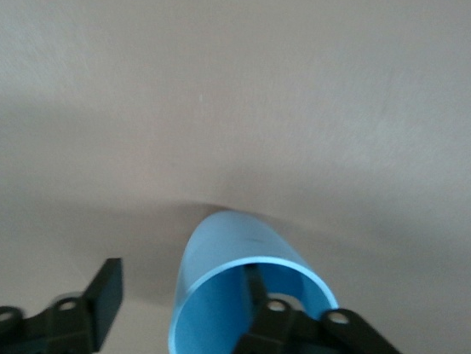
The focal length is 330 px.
So if I just push forward from here, do I pass within 1 cm of the blue cup? -> nope
how far do I still have to push forward to be even with the blue cup -> 2.0 cm
